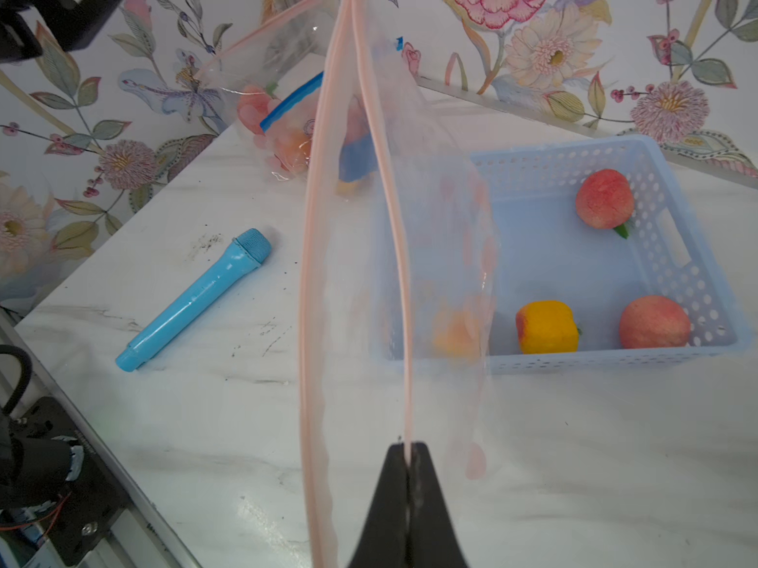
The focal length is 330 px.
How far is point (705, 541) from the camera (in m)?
0.291
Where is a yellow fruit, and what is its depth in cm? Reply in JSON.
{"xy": [546, 327], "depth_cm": 33.6}
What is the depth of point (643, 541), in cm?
29.6
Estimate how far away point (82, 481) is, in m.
0.370
